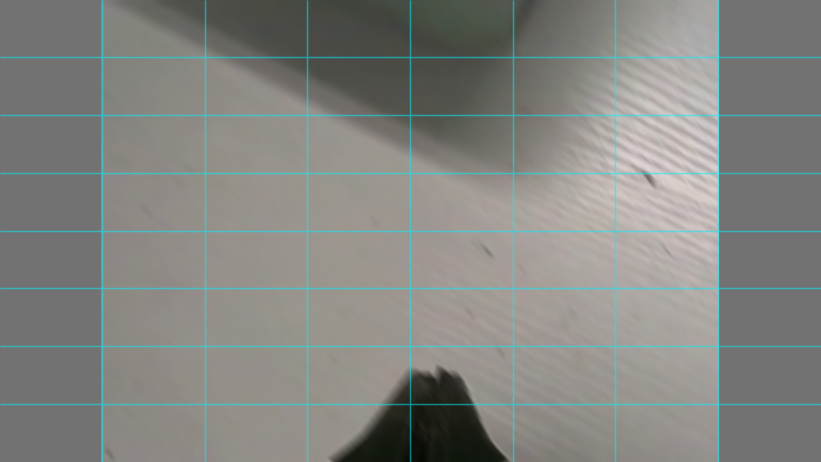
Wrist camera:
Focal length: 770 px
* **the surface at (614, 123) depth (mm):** 264
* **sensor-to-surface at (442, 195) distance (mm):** 281
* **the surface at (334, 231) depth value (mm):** 294
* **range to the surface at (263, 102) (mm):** 311
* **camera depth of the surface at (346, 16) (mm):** 304
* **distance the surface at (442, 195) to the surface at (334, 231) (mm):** 45
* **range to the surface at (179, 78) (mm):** 326
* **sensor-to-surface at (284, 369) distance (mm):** 294
